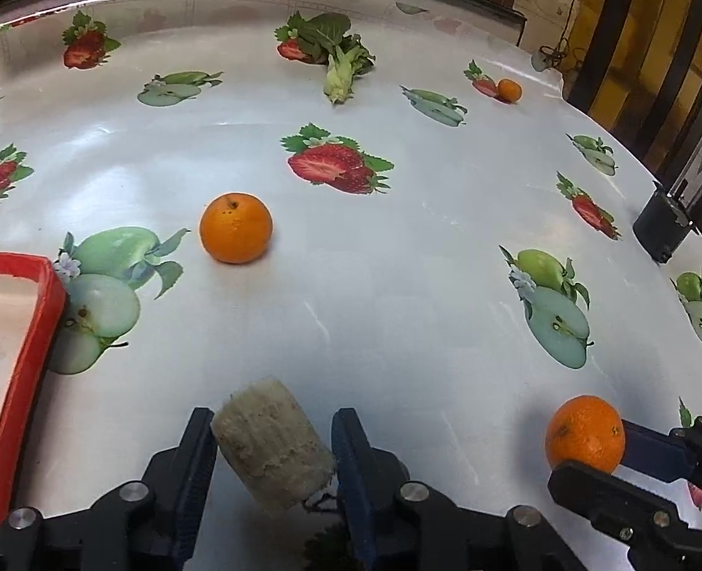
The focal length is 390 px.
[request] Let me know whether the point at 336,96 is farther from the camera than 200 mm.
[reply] Yes.
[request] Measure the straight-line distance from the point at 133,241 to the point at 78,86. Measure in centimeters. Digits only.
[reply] 28.7
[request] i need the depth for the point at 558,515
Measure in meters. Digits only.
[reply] 0.141
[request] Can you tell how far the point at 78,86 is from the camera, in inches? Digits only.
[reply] 11.8
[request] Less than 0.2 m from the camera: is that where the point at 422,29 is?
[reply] No.
